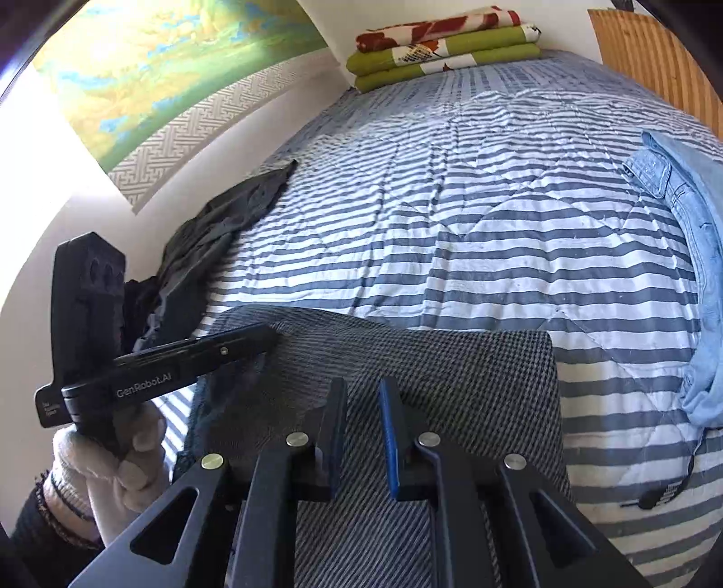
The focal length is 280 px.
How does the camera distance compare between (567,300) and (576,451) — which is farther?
(567,300)

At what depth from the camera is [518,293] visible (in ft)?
0.57

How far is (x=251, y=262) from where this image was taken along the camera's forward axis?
0.39 meters

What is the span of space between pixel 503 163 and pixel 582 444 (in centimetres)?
29.6

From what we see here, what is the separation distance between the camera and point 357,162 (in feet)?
1.44

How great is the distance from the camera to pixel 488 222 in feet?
0.73

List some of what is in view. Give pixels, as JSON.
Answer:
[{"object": "painted wall hanging", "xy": [149, 59]}]

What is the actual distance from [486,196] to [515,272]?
0.10 metres

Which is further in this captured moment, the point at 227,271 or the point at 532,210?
the point at 227,271

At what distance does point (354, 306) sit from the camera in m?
0.24

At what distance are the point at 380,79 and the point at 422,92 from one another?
1.691 feet

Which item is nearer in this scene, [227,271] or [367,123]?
[227,271]

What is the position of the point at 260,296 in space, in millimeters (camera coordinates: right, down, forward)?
(-125, -20, 324)

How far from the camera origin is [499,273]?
19.0 centimetres

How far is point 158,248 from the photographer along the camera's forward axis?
24.07 inches

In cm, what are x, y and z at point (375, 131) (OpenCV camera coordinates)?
(2.8, -39.4, 51.4)

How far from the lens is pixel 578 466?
9.7cm

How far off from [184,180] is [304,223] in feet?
1.93
